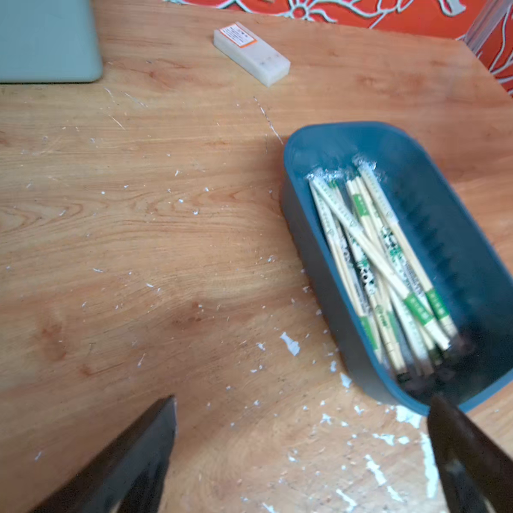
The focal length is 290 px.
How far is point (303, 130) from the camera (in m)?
0.262
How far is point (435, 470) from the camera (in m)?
0.082
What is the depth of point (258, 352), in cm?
22.8
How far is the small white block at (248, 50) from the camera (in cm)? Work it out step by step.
Physical size ≈ 10.4 cm
Endpoints: (220, 28), (282, 77)
Size in the image = √((282 − 220)² + (77 − 28)²) = 79 px
Depth = focal length × physical size ÷ size in the image = 290 × 10.4 ÷ 79 = 38.2 cm
